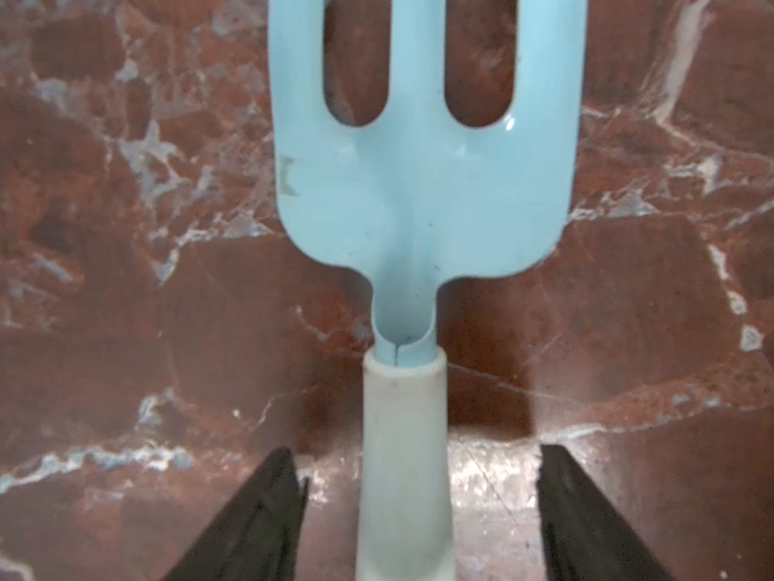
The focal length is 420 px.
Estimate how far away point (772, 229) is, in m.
0.096
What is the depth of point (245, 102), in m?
0.091
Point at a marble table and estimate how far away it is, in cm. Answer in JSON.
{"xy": [51, 186], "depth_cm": 9.3}
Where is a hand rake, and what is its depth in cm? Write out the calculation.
Pixel: (422, 186)
Opposite edges: (288, 235), (560, 235)
Size in pixels = 560 - 288 = 272 px
Actual size ≈ 5.7 cm
Depth = focal length × actual size / size in pixels = 420 × 5.7 / 272 = 8.8 cm
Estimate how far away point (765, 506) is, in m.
0.106
